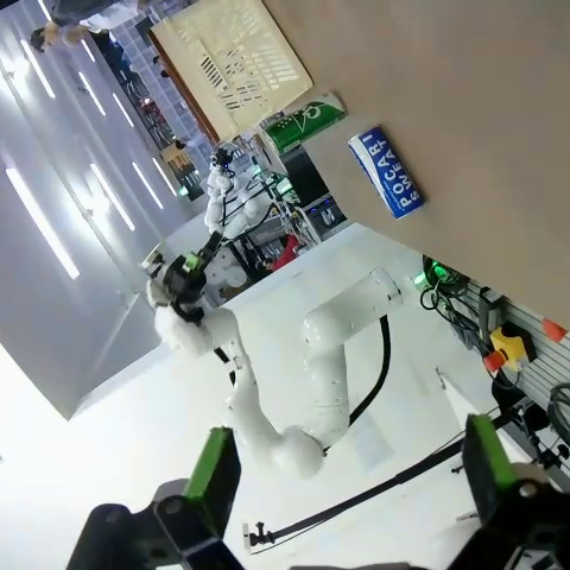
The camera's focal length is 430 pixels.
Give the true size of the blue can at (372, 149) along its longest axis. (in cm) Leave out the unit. 13.1
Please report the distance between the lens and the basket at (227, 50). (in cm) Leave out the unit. 65.2
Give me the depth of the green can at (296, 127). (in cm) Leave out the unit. 65.3
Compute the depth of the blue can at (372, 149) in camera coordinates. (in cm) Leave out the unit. 57.6
